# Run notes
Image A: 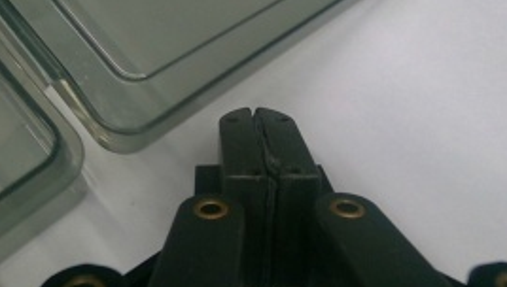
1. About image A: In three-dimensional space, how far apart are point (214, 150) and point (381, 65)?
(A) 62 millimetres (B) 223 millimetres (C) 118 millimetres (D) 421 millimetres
A
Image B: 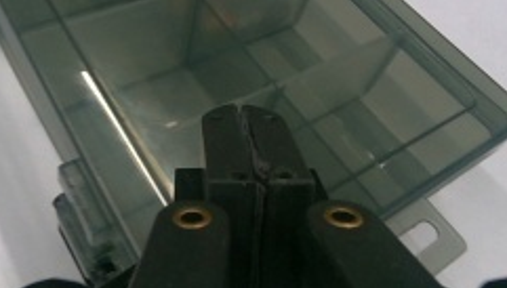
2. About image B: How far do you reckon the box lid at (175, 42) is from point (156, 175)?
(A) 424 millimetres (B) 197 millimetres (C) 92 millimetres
C
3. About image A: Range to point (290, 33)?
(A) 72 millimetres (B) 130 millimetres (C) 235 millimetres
B
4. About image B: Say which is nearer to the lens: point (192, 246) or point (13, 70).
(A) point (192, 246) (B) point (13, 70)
A
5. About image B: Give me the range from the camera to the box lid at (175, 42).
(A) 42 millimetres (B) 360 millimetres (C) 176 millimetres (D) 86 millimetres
C
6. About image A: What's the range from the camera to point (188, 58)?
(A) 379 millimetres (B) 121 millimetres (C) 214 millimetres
B
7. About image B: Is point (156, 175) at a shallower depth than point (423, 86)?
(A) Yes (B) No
A
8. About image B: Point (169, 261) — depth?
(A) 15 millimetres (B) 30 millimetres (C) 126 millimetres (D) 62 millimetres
D
